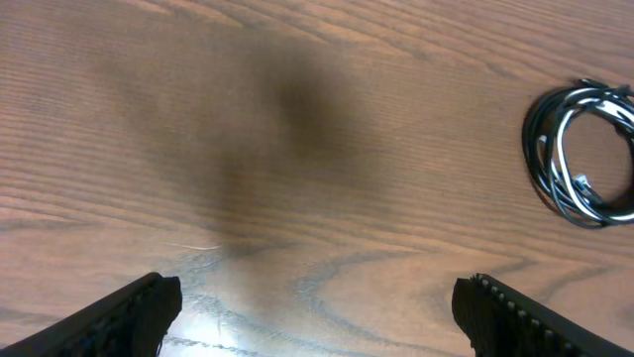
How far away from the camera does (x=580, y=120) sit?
0.33 meters

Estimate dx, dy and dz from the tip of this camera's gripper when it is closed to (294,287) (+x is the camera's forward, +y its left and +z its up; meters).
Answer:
(0.154, 0.018, -0.050)

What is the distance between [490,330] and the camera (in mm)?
85

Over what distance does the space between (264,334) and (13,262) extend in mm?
180

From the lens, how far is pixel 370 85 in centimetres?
29.4

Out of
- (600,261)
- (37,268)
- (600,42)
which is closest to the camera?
(37,268)

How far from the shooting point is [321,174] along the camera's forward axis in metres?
0.27

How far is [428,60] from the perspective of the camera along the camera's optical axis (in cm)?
31.1

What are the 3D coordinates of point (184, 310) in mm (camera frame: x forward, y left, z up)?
(231, 98, -95)

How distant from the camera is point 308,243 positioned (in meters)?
0.26

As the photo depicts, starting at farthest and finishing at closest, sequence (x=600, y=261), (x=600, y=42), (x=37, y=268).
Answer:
1. (x=600, y=42)
2. (x=600, y=261)
3. (x=37, y=268)

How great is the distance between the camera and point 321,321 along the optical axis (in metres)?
0.25

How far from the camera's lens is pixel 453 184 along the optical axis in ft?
0.95

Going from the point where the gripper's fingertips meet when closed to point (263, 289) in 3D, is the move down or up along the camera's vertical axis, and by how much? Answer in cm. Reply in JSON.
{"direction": "down", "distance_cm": 5.0}

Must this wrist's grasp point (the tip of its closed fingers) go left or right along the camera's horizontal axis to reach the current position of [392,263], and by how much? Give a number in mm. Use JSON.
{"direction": "right", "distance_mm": 61}

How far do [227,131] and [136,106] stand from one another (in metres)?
0.07

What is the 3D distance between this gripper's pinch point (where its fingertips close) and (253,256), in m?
0.16

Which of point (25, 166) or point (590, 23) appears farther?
point (590, 23)

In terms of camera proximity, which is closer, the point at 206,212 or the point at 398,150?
the point at 206,212

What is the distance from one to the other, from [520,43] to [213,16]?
310 mm

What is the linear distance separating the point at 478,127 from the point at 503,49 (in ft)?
0.32

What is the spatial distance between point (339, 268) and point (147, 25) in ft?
0.84

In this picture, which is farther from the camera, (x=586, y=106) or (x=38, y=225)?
(x=586, y=106)

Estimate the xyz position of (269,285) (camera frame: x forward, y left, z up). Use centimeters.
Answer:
(24.6, 3.8, -8.1)

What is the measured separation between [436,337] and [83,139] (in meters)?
0.32

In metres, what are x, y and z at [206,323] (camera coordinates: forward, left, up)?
(0.233, 0.083, -0.105)

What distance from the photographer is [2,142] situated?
23.1cm
